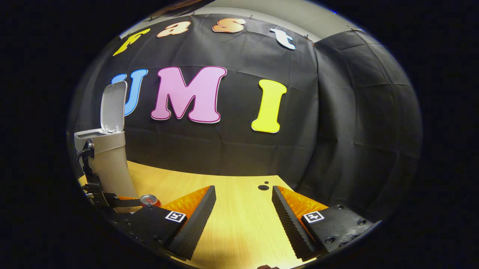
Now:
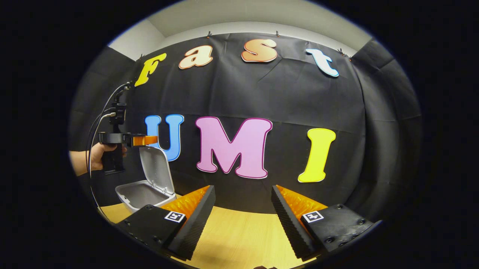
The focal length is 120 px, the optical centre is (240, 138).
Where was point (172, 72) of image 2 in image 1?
[149, 40]
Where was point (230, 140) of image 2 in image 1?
[186, 84]
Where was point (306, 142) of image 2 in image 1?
[258, 89]
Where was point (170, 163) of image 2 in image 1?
[126, 116]
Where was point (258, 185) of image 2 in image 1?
[211, 132]
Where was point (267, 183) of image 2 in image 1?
[220, 129]
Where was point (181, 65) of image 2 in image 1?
[159, 35]
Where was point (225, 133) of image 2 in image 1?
[182, 79]
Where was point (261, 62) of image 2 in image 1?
[227, 32]
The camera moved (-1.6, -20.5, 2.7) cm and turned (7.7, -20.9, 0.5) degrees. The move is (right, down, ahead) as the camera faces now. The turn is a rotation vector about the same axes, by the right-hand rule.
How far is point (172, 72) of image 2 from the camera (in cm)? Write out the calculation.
In image 1: (149, 40)
Lens distortion: too large to triangulate
Depth ≈ 53.8 cm
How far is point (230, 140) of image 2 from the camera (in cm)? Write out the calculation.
In image 1: (186, 84)
Lens distortion: too large to triangulate
Depth ≈ 49.2 cm
